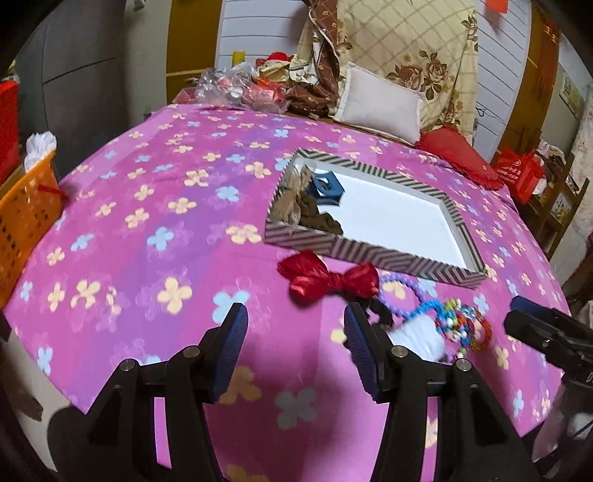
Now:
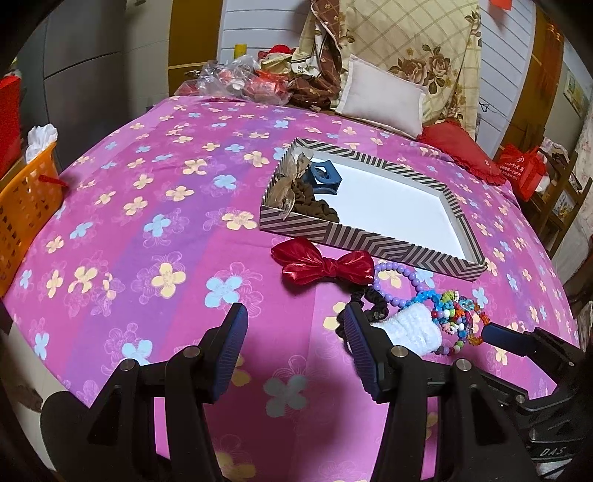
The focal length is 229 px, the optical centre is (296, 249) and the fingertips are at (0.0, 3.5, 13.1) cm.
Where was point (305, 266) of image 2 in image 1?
[312, 280]
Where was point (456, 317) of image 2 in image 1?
[459, 325]
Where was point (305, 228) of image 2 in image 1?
[310, 242]
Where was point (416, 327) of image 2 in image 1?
[421, 338]
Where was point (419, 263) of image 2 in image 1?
[422, 273]
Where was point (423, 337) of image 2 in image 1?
[428, 347]
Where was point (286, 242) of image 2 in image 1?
[293, 256]
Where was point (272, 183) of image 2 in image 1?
[276, 196]
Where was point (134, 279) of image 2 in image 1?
[139, 293]
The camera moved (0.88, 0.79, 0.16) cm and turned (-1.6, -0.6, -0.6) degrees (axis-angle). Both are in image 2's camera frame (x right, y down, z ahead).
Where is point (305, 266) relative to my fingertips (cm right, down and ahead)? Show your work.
In image 1: (312, 280)
Lens distortion: small
With the camera's turn undone = (312, 280) rotated by (1.6, 0.6, 0.6) degrees = (314, 274)
Parallax in x = 314 - 305 = 9 px, too small to triangulate
Depth ≈ 21.8 cm
Right of the camera = (x - centre x) × depth / focal length = (305 - 296) × 21.8 / 229 = 0.9 cm
Down from the camera = (y - centre y) × depth / focal length = (266 - 249) × 21.8 / 229 = 1.6 cm
Offset = (right, down, depth) - fingertips = (0.9, 1.6, 21.8) - (0.0, 3.5, 13.1) = (0.9, -1.9, 8.7) cm
If I closed now, would that point be between the fingertips? no
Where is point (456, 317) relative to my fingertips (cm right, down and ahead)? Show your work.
In image 1: (459, 325)
Lens distortion: too large to triangulate
Depth ≈ 21.0 cm
Right of the camera ≈ 18.7 cm
Down from the camera ≈ 8.0 cm
Offset = (right, down, depth) - fingertips = (18.7, 8.0, 21.0) - (0.0, 3.5, 13.1) = (18.7, 4.5, 7.9) cm
If I closed now, would that point be between the fingertips? no
